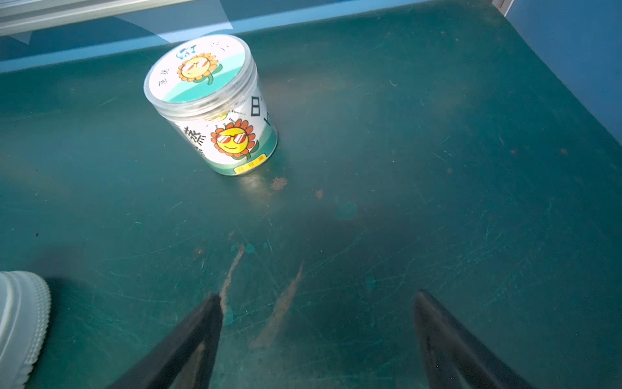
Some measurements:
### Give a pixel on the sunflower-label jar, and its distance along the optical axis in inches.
x=209, y=104, 6.1 inches

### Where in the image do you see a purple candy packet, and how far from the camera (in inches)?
I don't see any purple candy packet in this image.

